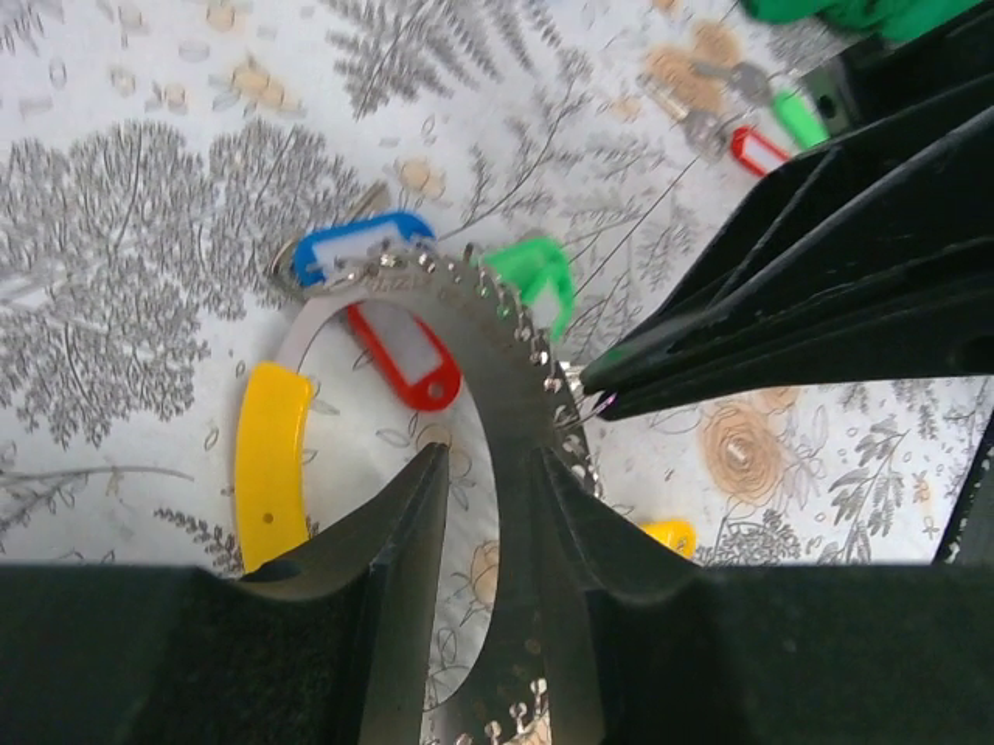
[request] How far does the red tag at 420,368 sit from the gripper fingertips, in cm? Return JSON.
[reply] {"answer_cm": 4.9}
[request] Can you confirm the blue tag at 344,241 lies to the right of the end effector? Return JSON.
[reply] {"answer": false}
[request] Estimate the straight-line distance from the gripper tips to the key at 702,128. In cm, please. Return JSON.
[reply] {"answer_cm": 21.3}
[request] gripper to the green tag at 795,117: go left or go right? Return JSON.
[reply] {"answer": "right"}
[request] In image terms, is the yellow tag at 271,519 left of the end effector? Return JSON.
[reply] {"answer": true}
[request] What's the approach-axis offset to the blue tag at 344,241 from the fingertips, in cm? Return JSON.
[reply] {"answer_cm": 7.2}
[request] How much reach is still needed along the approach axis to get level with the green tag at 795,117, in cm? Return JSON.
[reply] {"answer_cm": 21.9}
